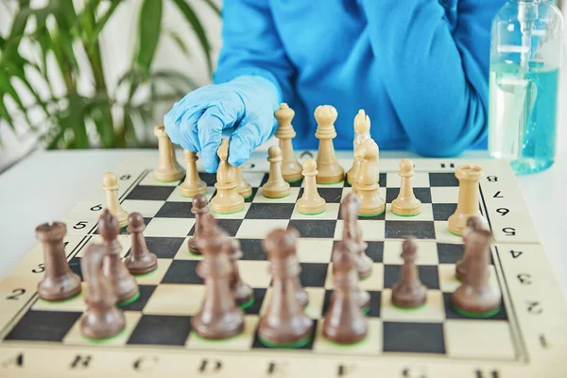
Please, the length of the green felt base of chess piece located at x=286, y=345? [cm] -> about 3.7 centimetres
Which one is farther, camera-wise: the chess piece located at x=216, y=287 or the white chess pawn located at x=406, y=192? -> the white chess pawn
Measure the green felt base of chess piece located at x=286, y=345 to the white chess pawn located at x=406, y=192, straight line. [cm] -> about 25.4 centimetres
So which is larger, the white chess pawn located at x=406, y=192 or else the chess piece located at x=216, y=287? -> the chess piece
